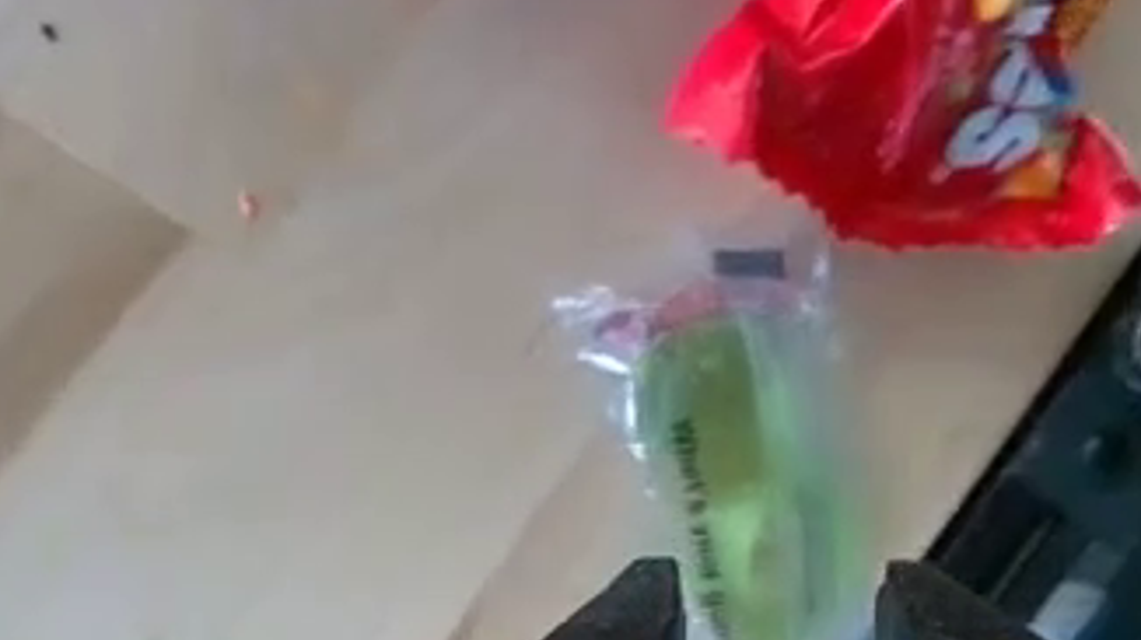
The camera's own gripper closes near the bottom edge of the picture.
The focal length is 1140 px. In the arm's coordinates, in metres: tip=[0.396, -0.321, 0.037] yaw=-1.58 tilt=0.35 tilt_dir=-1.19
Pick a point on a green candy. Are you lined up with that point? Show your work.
Green candy: at (733, 501)
Where the gripper would land: (686, 525)
Offset right in the picture ≈ 0.006 m
Offset up in the picture ≈ 0.003 m
Picture right, in the arm's axes = (cos(yaw), sin(yaw)) = (cos(-1.58), sin(-1.58)) = (-0.009, -1.000)
Picture up, in the arm's axes = (-sin(yaw), cos(yaw)) = (1.000, -0.009)
Move = offset right · picture right + offset up · picture up = 0.006 · (-0.009, -1.000) + 0.003 · (1.000, -0.009) = (0.003, -0.006) m
New position = tip + move = (0.396, -0.321) + (0.003, -0.006) = (0.399, -0.327) m
Length of the move = √(0.003² + (-0.006)²) = 0.007 m
Lined up (within 0.02 m)? 0.007 < 0.02, so yes
